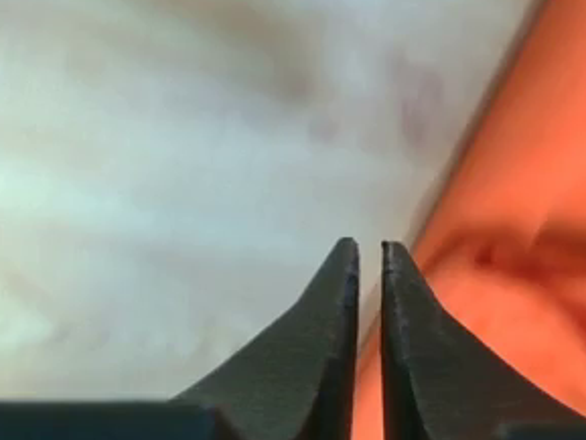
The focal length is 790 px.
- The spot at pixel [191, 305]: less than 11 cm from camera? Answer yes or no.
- no
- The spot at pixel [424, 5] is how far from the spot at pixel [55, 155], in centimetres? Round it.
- ~8 cm
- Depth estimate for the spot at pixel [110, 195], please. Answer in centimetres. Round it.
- ~17 cm
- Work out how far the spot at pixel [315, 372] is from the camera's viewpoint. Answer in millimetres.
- ~88 mm
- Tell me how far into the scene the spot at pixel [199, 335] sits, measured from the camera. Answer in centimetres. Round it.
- ~20 cm
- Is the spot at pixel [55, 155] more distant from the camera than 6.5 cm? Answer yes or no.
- yes
